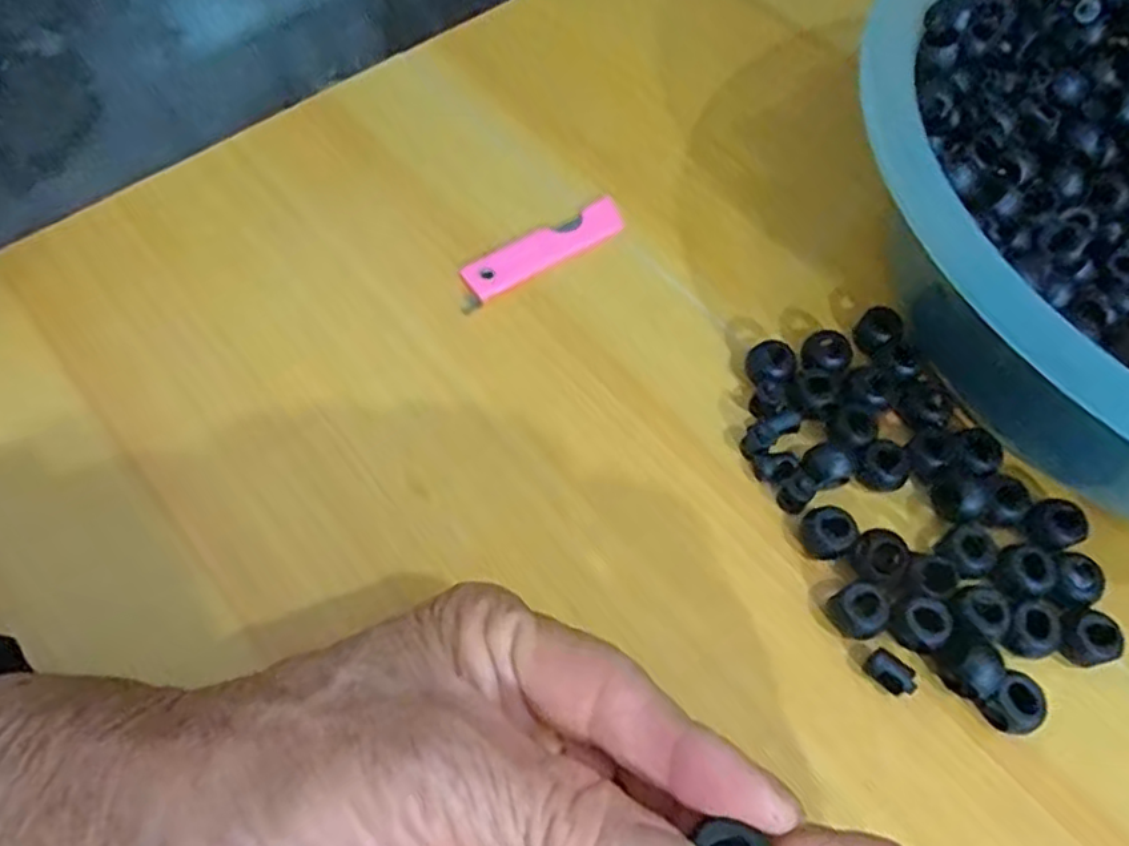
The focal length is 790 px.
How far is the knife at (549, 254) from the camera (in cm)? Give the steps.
Edge pixels: (467, 288), (619, 210)
Actual span parallel to the image plane: about 6.7 cm
Apparent span = sqrt((619 - 467)^2 + (288 - 210)^2) = 171 px
Depth = focal length * actual span / apparent span = 790 * 6.7 / 171 = 31.0 cm
